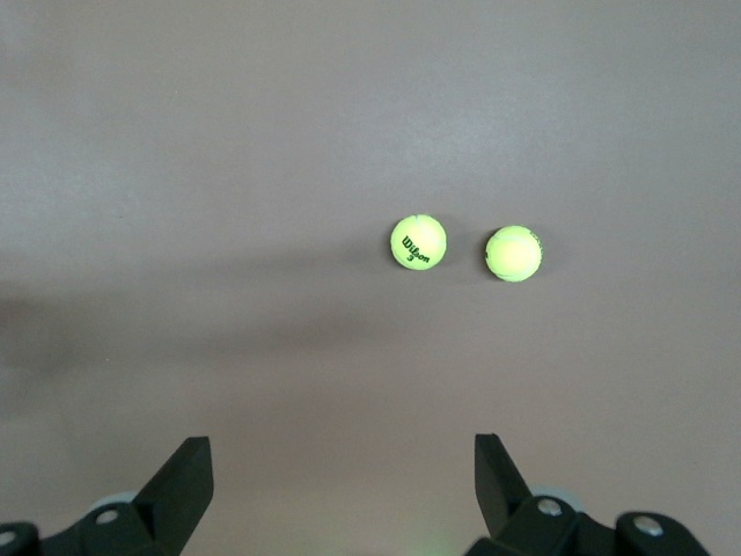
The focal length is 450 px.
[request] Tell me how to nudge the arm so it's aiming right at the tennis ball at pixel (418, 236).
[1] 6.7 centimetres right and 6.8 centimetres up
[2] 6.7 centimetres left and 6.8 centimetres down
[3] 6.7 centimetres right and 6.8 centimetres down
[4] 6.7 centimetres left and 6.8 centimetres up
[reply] 1
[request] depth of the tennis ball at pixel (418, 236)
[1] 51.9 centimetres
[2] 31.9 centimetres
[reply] 1
